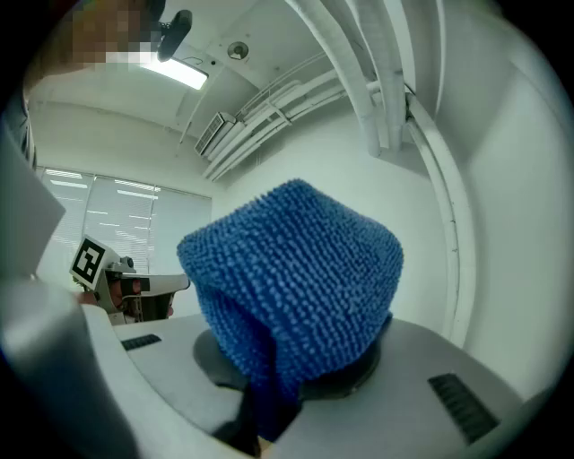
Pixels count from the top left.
Prompt: distance camera the point at [287, 131]
(Unit: cm)
Response: 174.9 centimetres

Prompt: At what distance from the camera does the point at [377, 215] appear, in cm?
Response: 101.7 centimetres

Prompt: The point at [199, 135] to the point at [287, 131], how far, in cm?
Response: 162.0 centimetres

Prompt: In this picture, how far from the camera is the point at [199, 135], in cm?
Response: 191.3 centimetres

Prompt: Going by depth from the camera, is the point at [378, 220] the nearer one relative to the point at [200, 202]?
Response: Yes

